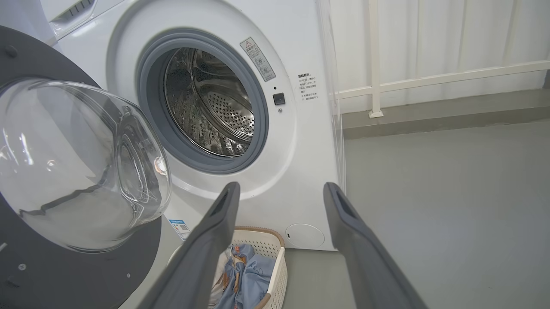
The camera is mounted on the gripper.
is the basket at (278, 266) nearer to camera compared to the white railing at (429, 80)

yes

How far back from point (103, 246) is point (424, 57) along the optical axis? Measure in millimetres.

687 mm

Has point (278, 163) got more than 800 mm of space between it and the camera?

no

